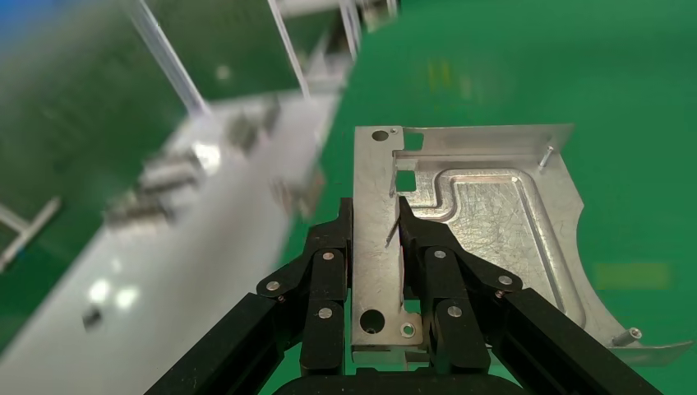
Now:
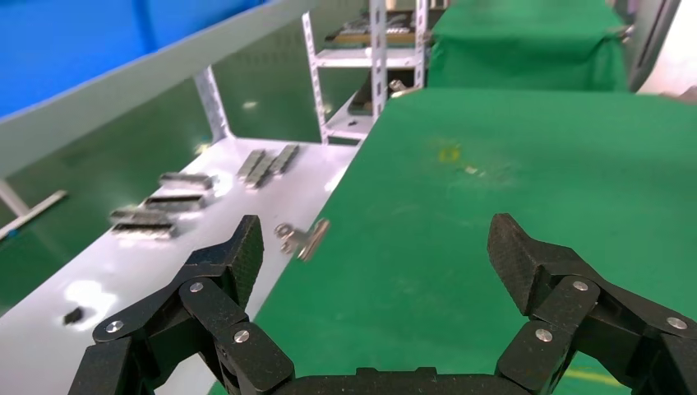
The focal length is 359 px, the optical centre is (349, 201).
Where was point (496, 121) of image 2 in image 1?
[483, 30]
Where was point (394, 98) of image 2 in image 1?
[370, 29]
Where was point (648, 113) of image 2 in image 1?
out of view
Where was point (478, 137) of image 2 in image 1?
[467, 51]
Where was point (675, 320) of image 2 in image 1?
on the gripper
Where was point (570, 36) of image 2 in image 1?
out of view
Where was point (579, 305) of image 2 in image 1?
on the gripper
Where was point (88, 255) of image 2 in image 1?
[90, 257]
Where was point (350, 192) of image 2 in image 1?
[342, 138]
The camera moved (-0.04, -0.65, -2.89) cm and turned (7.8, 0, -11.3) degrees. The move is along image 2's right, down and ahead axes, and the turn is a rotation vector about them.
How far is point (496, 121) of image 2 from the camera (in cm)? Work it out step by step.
Match in image 1: (483, 30)
Lens distortion: small
With the camera's turn undone = (483, 30) rotated by (-7.8, 0, 11.3) degrees = (501, 114)
Disparity in y = 114 - 121 = -7 px, too small to triangulate
Depth ≈ 64.8 cm
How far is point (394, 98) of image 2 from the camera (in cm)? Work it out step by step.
Match in image 1: (370, 29)
Lens distortion: small
With the camera's turn undone = (370, 29) rotated by (-7.8, 0, 11.3) degrees = (396, 92)
Disparity in y = 92 - 98 = -6 px, too small to triangulate
Depth ≈ 76.1 cm
